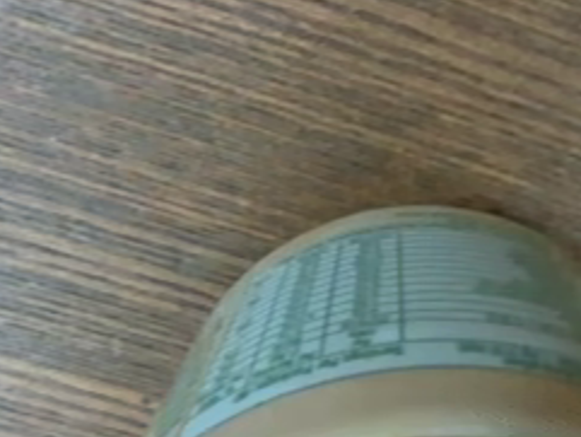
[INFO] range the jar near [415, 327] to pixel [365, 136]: 38mm
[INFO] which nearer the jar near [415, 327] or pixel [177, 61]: the jar near [415, 327]
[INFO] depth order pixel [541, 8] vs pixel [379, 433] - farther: pixel [541, 8]
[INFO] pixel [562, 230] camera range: 106mm
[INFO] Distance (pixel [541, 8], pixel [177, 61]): 48mm
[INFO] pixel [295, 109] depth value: 106mm
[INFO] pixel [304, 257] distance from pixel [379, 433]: 41mm
